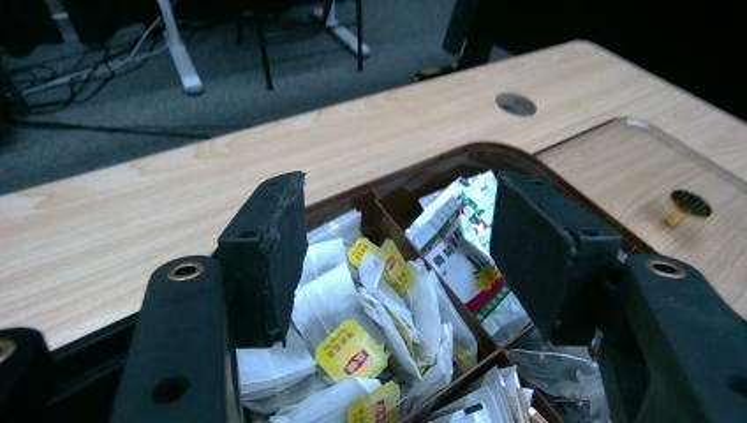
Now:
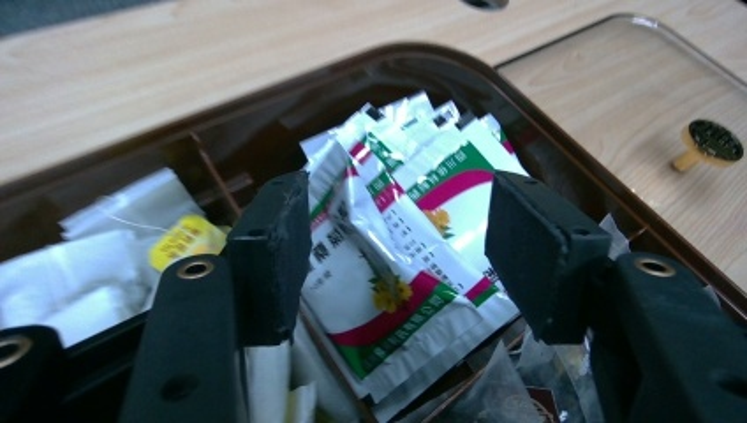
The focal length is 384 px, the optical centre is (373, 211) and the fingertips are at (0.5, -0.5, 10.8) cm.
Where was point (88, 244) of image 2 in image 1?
[321, 246]
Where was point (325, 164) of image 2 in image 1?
[443, 209]
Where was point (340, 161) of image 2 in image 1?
[454, 206]
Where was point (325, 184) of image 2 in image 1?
[442, 220]
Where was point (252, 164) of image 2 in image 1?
[390, 211]
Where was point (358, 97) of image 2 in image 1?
[450, 173]
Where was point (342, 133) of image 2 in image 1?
[444, 193]
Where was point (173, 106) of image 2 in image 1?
[324, 177]
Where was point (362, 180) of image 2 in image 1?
[466, 217]
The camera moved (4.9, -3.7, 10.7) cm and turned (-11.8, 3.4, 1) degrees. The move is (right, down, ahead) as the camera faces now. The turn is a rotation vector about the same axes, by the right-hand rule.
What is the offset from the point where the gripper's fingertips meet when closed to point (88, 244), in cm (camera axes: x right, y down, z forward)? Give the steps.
Same point in image 1: (321, 246)
Lens distortion: small
Corrected for the turn = (321, 246) rotated by (11.8, -3.4, -1) degrees = (297, 168)
Shift in x = 297 − 88 = 209 px
Pixels from centre = 297 − 373 = -76 px
Depth = (focal length × move right − pixels from centre × move ahead) / shift = (384 × 4.9 − (-76) × 10.7) / 209 = (1881.6 − (-813.2)) / 209 = 2694.8 / 209 = 12.9 cm
Right of the camera = (x − centre x) × depth / focal length = (88 − 373) × 12.9 / 384 = -9.6 cm
Down from the camera = (y − centre y) × depth / focal length = (244 − 211) × 12.9 / 384 = 1.1 cm
Offset = (right, down, depth) − fingertips = (-9.6, 1.1, 12.9) − (0.5, -0.5, 10.8) = (-10.1, 1.6, 2.1) cm
Would closing now pinch that exact spot? no
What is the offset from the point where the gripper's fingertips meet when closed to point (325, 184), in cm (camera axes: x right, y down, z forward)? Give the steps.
Same point in image 1: (442, 220)
Lens distortion: small
Corrected for the turn = (442, 220) rotated by (11.8, -3.4, -1) degrees = (419, 139)
Shift in x = 419 − 325 = 94 px
Pixels from centre = 419 − 373 = 46 px
Depth = (focal length × move right − pixels from centre × move ahead) / shift = (384 × 4.9 − 46 × 10.7) / 94 = (1881.6 − 492.2) / 94 = 1389.4 / 94 = 14.8 cm
Right of the camera = (x − centre x) × depth / focal length = (325 − 373) × 14.8 / 384 = -1.9 cm
Down from the camera = (y − centre y) × depth / focal length = (184 − 211) × 14.8 / 384 = -1.0 cm
Offset = (right, down, depth) − fingertips = (-1.9, -1.0, 14.8) − (0.5, -0.5, 10.8) = (-2.4, -0.5, 4.0) cm
Would closing now pinch that exact spot? no
